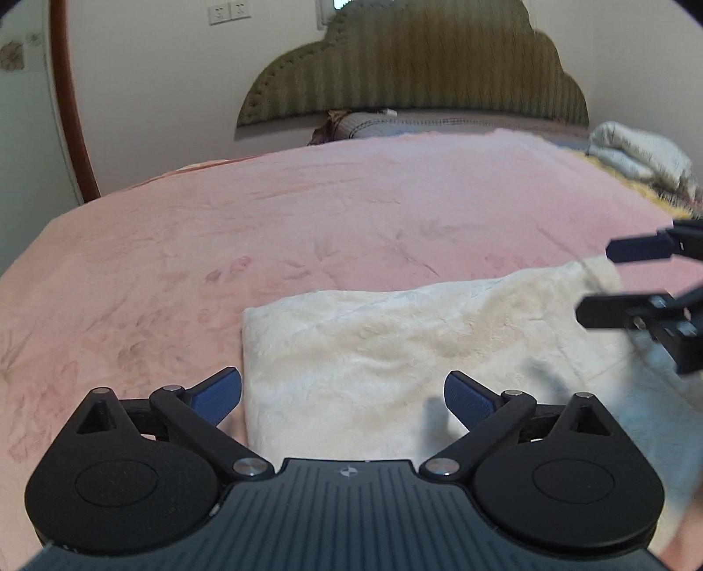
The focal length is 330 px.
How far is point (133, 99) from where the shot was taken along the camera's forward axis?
0.936m

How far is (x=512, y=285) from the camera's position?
0.640 ft

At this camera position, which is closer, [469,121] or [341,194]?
[341,194]

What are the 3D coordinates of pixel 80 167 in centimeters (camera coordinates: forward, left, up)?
(96.7, 114.3, 54.2)

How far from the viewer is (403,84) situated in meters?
1.200

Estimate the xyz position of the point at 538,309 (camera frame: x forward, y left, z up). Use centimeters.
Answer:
(18.8, -12.4, -1.0)

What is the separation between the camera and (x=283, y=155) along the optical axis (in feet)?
1.826

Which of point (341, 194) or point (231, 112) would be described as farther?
point (231, 112)

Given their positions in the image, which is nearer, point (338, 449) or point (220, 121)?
point (338, 449)

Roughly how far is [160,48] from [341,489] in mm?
1479

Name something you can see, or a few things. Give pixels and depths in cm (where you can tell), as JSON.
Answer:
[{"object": "rolled white blanket", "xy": [642, 154]}, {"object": "pink bedspread", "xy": [264, 211], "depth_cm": 37.0}, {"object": "pillow", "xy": [387, 125], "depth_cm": 92.7}, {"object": "padded olive headboard", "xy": [418, 70], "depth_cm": 117.3}]

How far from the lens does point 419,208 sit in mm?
359

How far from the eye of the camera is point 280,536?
0.045 meters

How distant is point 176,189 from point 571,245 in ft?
1.832

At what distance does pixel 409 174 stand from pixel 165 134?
1154 millimetres

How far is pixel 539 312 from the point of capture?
18.7 cm

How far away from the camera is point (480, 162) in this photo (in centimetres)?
50.0

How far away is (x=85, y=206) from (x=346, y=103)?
108.5 cm
